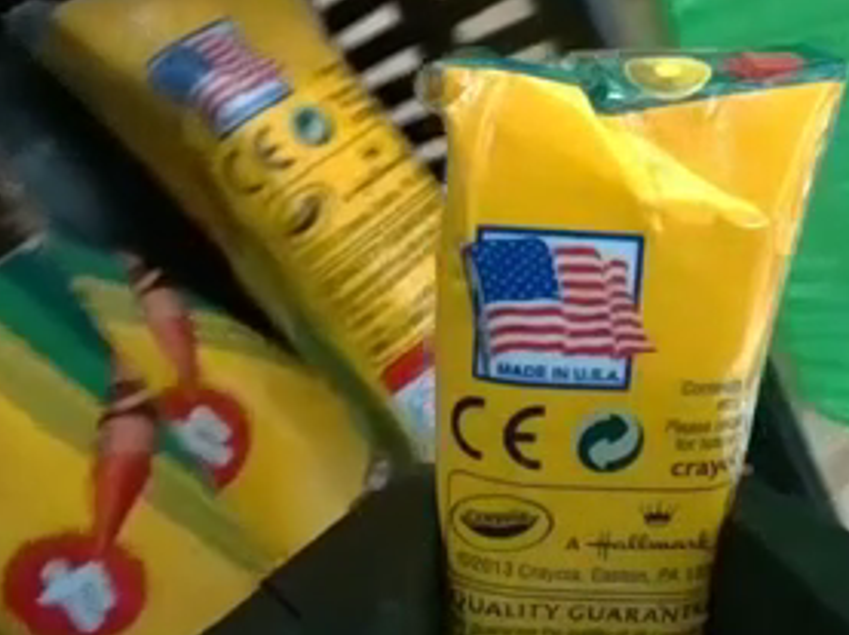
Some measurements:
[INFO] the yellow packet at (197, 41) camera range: 12.6 cm
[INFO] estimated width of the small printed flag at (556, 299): 1.2 cm
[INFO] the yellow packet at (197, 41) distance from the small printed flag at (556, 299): 7.2 cm
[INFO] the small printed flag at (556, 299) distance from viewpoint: 7.8 cm
